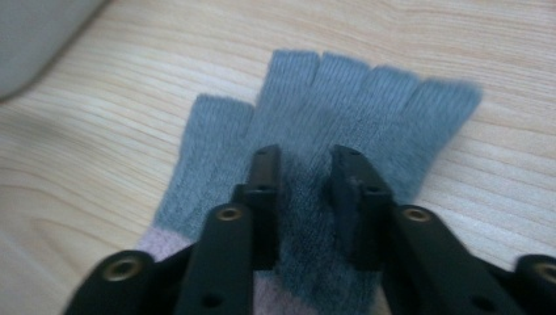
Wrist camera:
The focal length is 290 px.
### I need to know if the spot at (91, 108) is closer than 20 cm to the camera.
Yes

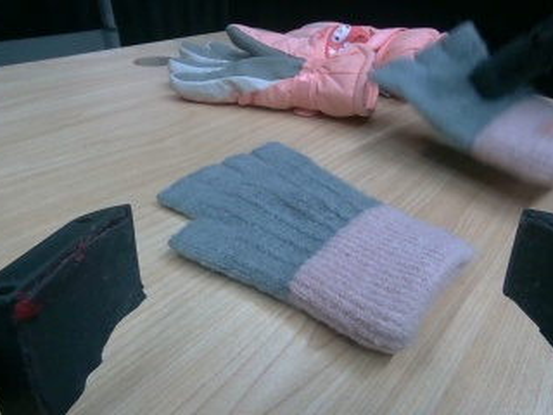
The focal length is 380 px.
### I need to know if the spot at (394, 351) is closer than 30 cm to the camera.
Yes

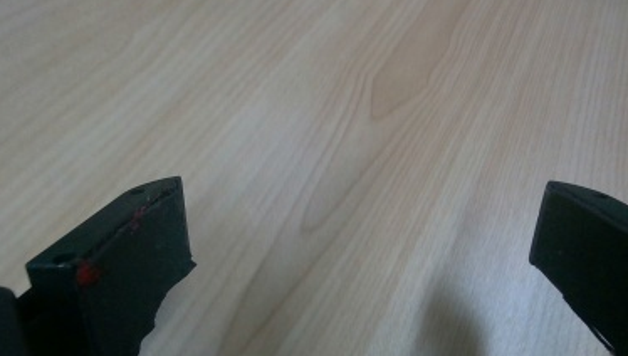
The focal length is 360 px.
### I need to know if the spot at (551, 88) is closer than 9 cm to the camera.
No

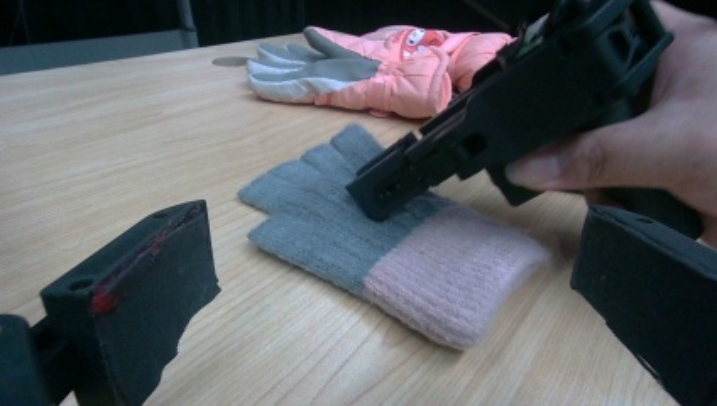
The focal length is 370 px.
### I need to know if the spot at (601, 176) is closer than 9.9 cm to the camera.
No

